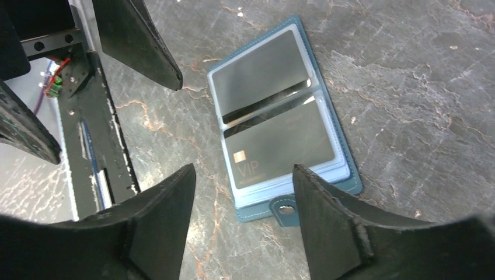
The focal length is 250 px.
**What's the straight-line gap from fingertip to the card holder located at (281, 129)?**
6.3 cm

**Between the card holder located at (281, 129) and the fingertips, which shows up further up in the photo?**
the card holder located at (281, 129)

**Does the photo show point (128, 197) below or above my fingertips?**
below

